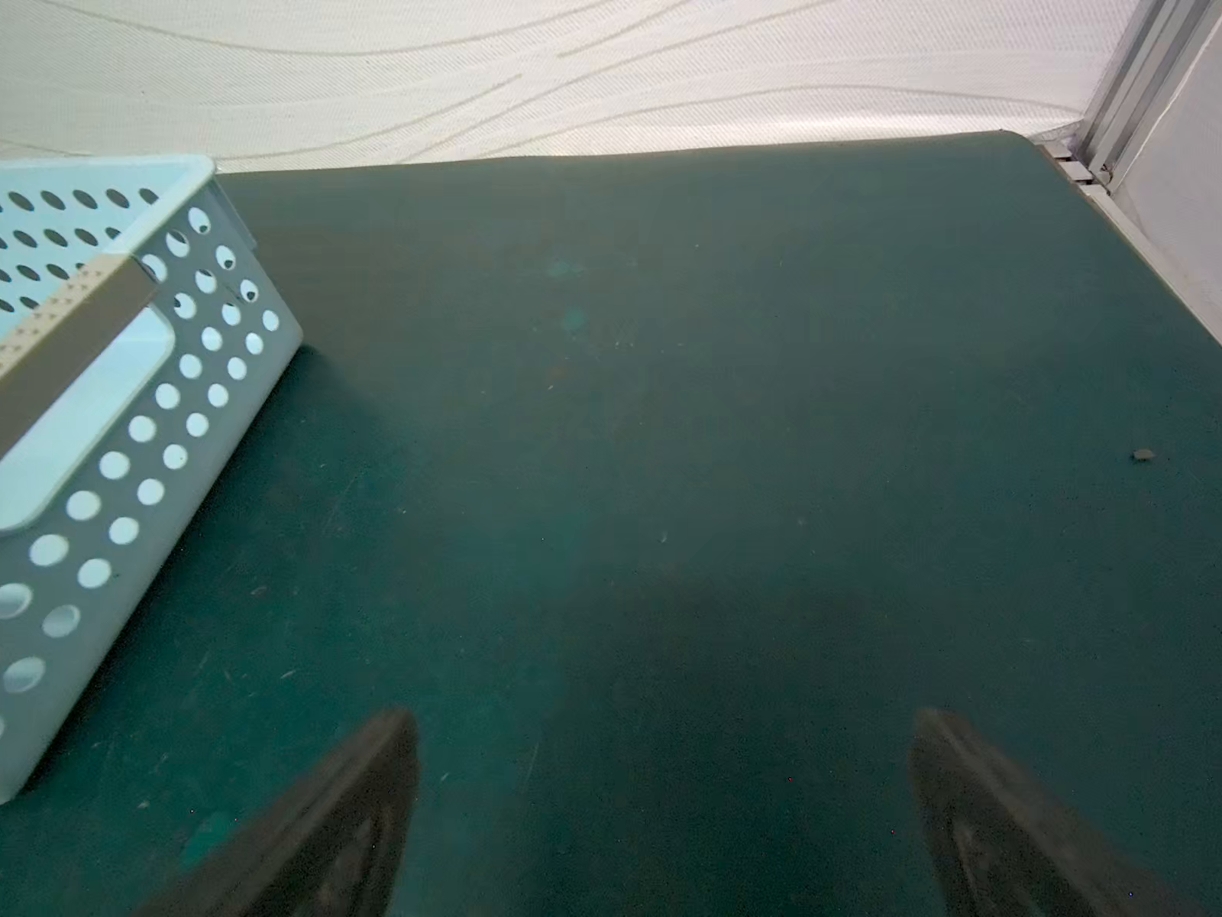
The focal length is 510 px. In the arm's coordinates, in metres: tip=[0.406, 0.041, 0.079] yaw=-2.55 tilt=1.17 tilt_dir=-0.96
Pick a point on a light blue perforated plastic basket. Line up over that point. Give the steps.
Light blue perforated plastic basket: at (152, 444)
Going straight down, the gripper lands at: (669, 803)
Gap right in the picture ≈ -0.189 m
Gap up in the picture ≈ 0.098 m
Picture right, in the arm's axes = (cos(yaw), sin(yaw)) = (cos(-2.55), sin(-2.55)) = (-0.830, -0.558)
Picture up, in the arm's axes = (-sin(yaw), cos(yaw)) = (0.558, -0.830)
Move = gap right × picture right + gap up × picture up = -0.189 × (-0.830, -0.558) + 0.098 × (0.558, -0.830) = (0.212, 0.024) m
Goal = tip + move = (0.406, 0.041) + (0.212, 0.024) = (0.618, 0.065) m
Length of the move = √(0.212² + 0.024²) = 0.213 m
Lined up to begin with (within 0.02 m)? 0.213 ≥ 0.02, so no
